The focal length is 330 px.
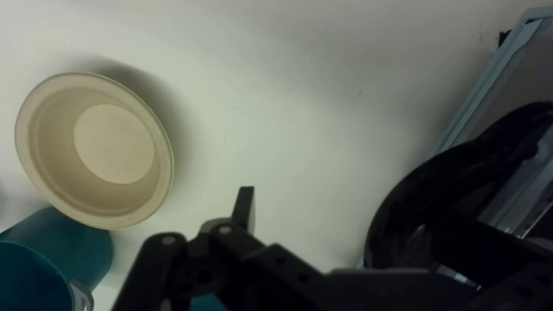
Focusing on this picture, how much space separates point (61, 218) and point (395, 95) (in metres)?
0.37

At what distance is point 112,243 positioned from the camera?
39.4cm

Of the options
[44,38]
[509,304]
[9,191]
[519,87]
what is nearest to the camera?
[509,304]

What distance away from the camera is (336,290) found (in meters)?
0.08

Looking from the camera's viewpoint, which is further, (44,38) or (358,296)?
(44,38)

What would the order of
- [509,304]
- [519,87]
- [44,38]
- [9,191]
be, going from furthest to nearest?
[9,191], [44,38], [519,87], [509,304]

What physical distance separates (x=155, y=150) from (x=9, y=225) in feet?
0.78

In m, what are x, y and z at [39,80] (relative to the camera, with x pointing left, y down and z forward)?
(0.242, -0.077, 0.332)

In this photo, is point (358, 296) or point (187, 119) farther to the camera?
point (187, 119)

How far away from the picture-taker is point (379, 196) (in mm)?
335

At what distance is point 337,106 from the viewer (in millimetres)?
308

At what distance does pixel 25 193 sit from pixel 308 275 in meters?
0.42

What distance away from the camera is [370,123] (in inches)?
12.20

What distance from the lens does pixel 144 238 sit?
386 millimetres

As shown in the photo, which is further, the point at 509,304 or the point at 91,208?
the point at 91,208

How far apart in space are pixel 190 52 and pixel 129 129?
10.4 cm

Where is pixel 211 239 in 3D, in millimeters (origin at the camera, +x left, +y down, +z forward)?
(22, 29, 111)

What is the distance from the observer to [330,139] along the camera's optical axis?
320mm

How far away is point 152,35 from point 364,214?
0.28 metres

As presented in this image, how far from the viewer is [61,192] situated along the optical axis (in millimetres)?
337

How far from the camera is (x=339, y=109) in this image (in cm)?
30.9

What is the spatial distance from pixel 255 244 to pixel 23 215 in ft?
1.37

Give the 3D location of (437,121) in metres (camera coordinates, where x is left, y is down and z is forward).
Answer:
(-0.150, -0.032, 0.303)
